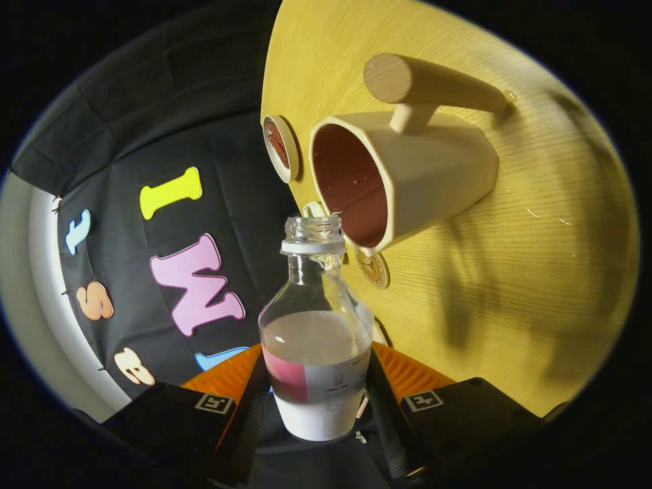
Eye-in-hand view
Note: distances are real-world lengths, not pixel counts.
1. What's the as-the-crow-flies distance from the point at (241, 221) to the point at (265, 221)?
around 3.5 inches
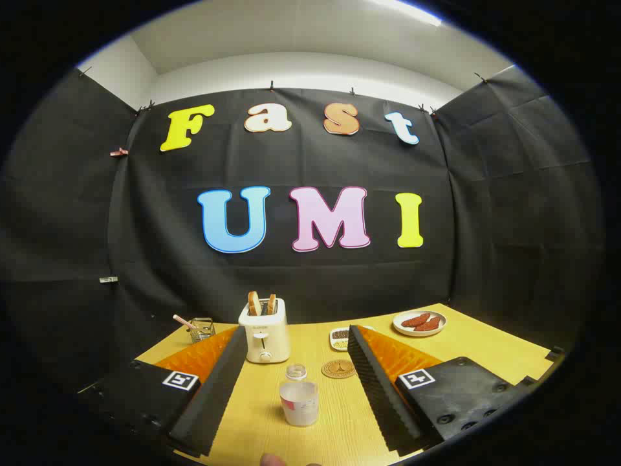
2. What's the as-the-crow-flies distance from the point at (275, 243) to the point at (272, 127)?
around 24.3 inches
